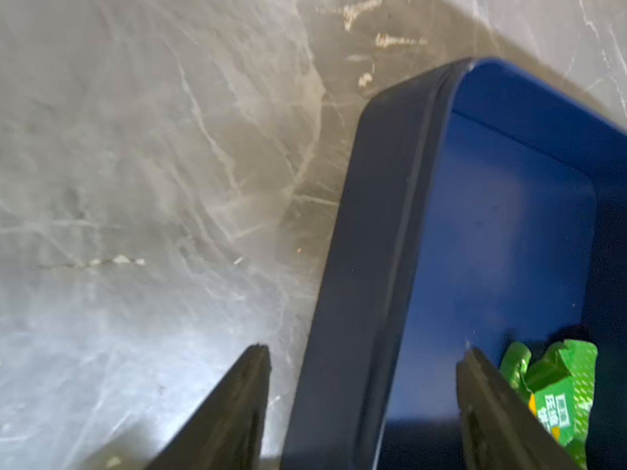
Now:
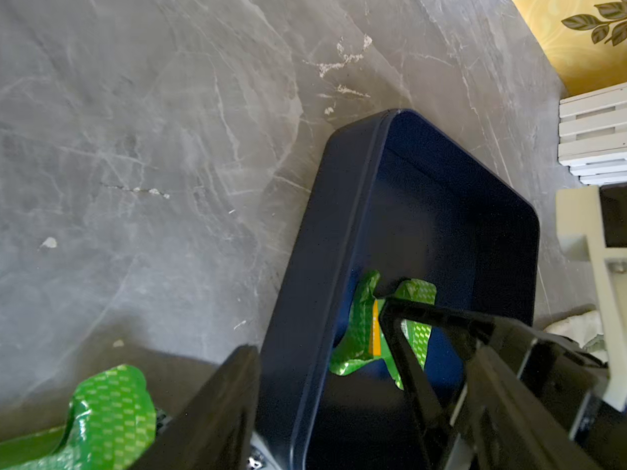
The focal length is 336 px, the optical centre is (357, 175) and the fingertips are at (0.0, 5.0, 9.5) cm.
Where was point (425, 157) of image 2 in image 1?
[513, 118]
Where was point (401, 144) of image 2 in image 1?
[476, 105]
